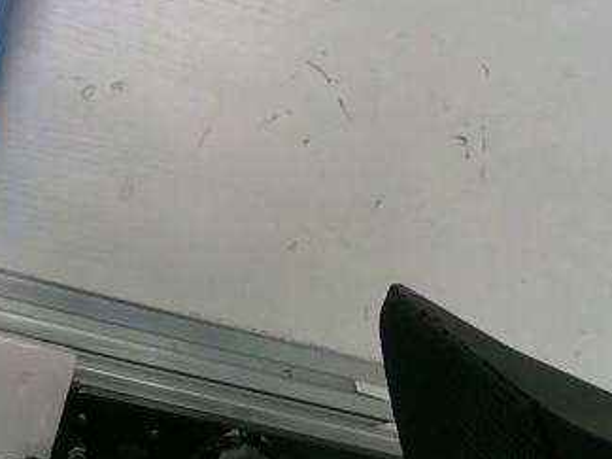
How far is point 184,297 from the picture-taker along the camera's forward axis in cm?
38.7

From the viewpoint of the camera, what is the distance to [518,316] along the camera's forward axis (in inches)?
16.98

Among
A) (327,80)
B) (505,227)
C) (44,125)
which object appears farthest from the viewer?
(505,227)

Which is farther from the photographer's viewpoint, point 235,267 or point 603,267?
point 603,267

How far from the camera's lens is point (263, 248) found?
39.2 centimetres

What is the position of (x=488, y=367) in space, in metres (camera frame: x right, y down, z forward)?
(0.024, 0.018, 0.104)

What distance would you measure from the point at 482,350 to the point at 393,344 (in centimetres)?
3.4

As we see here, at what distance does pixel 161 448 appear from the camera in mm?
396

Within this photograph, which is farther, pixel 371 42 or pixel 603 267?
pixel 603 267

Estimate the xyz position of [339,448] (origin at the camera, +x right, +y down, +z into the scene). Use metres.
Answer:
(0.017, 0.121, 0.418)

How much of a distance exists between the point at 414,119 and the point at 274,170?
0.078 meters

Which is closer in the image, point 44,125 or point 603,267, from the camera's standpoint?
point 44,125

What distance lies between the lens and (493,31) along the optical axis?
15.65 inches

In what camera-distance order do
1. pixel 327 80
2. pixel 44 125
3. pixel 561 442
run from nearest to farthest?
pixel 561 442 → pixel 44 125 → pixel 327 80

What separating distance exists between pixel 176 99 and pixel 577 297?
247mm

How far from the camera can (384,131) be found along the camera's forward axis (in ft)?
1.293

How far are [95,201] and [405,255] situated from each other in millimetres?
167

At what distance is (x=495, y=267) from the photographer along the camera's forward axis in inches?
16.64

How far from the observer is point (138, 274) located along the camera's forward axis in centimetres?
37.9

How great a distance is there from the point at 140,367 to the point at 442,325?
295mm

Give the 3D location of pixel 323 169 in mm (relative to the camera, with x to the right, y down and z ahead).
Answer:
(8, -31, 391)

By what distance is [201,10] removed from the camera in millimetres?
362

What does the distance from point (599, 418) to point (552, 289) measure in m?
0.360
